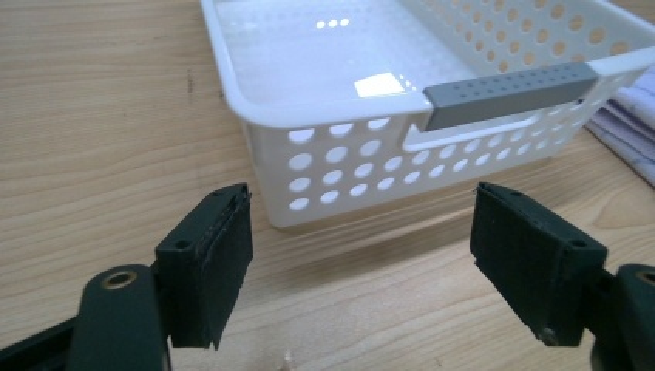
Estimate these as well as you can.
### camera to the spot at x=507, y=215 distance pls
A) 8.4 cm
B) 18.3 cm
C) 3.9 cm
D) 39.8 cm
A

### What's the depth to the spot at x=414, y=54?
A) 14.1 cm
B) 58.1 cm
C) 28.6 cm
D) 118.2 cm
C

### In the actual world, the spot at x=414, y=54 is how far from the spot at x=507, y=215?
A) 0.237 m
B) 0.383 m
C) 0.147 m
A

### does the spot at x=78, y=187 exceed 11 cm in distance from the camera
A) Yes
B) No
A

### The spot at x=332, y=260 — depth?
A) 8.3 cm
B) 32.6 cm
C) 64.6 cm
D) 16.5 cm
D

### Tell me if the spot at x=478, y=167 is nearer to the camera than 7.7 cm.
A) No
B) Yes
A

